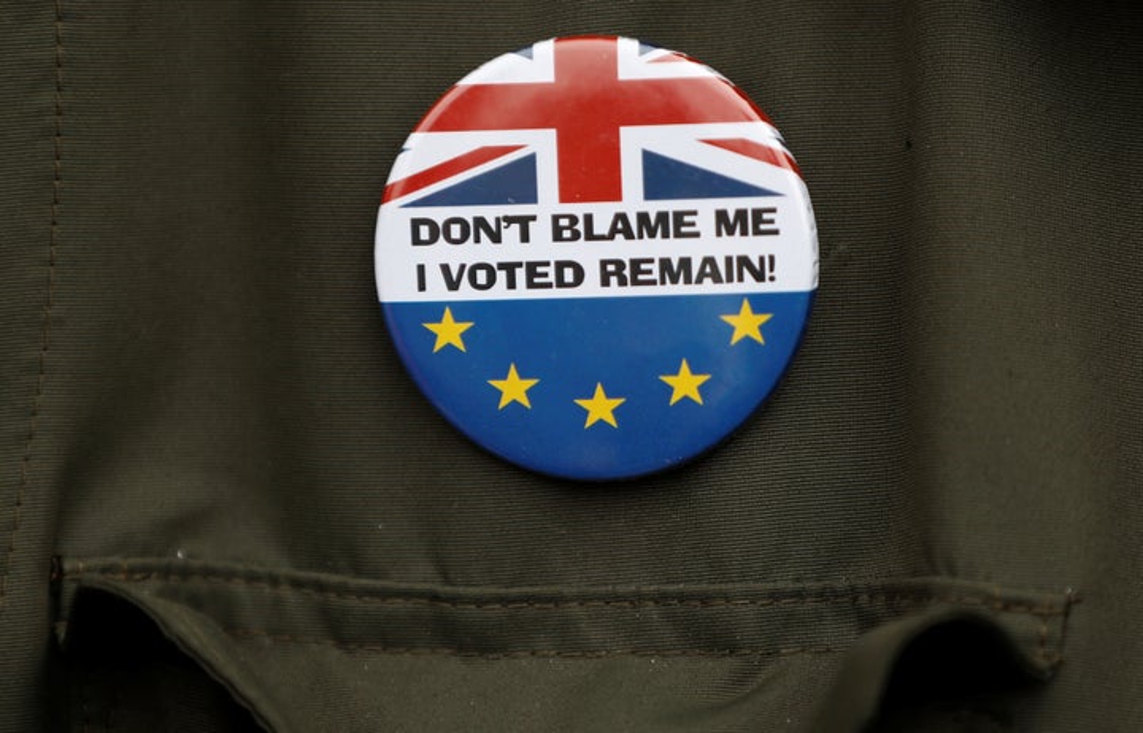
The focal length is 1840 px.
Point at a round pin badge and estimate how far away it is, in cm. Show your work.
Pixel: (597, 256)
Edges: (483, 65), (708, 446)
Apparent size = sqrt((708 - 483)**2 + (446 - 65)**2) = 442 px
Real size ~ 5.8 cm
Depth = focal length * real size / apparent size = 1840 * 5.8 / 442 = 24.1 cm
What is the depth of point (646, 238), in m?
0.24
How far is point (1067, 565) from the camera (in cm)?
22.9
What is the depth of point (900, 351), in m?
0.24
